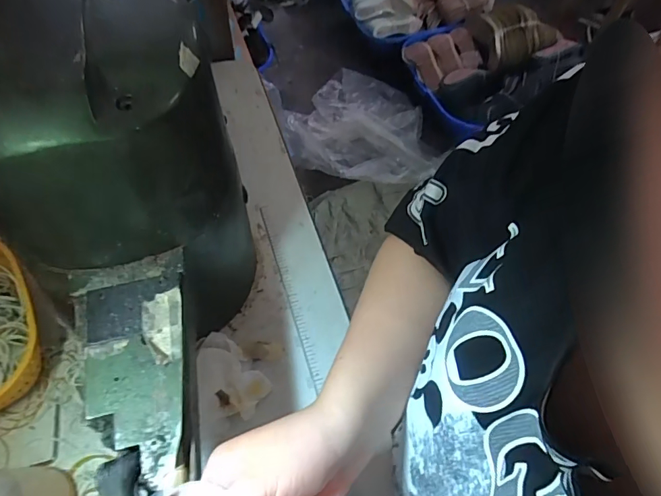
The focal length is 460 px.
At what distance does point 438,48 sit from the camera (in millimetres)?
1608

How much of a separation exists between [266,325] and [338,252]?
92.4cm

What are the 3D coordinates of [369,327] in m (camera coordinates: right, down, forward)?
(0.031, 0.063, 0.363)

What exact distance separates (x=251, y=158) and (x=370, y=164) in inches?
37.21

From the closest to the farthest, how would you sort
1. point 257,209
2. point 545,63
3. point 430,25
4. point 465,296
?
1. point 465,296
2. point 257,209
3. point 545,63
4. point 430,25

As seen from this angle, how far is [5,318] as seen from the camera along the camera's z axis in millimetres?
488

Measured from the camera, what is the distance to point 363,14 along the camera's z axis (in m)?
1.680

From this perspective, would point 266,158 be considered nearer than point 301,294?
No

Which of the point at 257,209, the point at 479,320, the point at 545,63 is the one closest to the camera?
the point at 479,320

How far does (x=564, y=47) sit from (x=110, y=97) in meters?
1.528

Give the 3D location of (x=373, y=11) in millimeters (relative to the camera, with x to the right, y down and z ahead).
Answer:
(155, -858, 1656)

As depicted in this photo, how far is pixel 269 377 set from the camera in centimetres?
50.9

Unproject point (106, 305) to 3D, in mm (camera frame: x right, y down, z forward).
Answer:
(-172, 44, 351)

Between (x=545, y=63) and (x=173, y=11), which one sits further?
(x=545, y=63)

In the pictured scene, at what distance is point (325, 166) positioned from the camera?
1.582m

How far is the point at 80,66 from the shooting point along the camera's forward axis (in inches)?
10.90

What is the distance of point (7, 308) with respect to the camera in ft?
1.612

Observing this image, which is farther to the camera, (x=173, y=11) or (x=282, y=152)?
(x=282, y=152)

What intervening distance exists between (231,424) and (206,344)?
0.309 feet

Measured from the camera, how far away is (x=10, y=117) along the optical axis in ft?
0.855

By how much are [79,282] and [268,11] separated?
169.9cm

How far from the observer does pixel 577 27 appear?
181.3 cm
